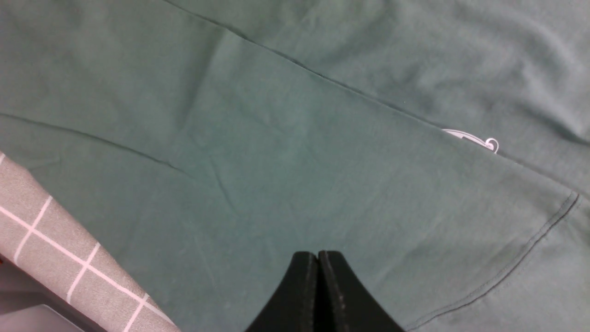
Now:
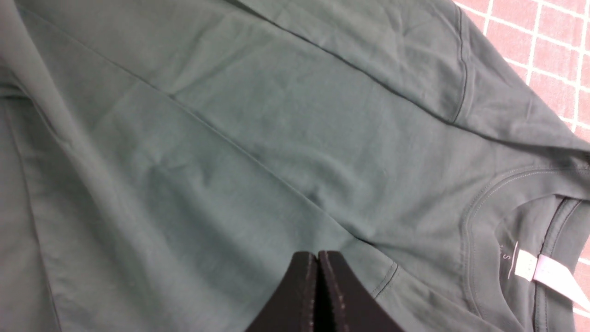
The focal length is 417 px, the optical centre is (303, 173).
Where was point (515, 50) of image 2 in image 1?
out of view
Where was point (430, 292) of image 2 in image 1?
out of view
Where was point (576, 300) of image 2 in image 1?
out of view
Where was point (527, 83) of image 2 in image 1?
out of view
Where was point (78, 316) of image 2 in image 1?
[255, 155]
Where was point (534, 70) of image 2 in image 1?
out of view
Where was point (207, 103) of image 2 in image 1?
out of view
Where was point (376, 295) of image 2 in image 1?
[568, 201]
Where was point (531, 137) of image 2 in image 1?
out of view
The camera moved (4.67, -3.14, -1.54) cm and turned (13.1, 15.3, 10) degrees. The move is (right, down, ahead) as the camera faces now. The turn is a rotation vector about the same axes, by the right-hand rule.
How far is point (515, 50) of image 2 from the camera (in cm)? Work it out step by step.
Same point in image 1: out of view, so can't triangulate
Estimated depth ≈ 39.7 cm
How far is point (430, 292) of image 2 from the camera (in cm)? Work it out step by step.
Same point in image 1: out of view, so can't triangulate
Estimated depth ≈ 32.3 cm
